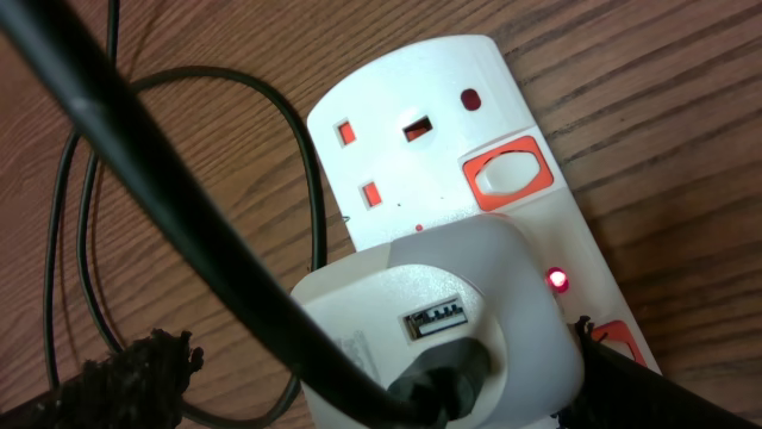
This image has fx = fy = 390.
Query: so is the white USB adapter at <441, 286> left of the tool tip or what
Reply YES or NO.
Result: NO
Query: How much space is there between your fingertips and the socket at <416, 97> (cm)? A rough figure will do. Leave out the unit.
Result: 7
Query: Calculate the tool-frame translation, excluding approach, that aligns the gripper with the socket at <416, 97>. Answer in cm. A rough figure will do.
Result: 1 right, then 5 up
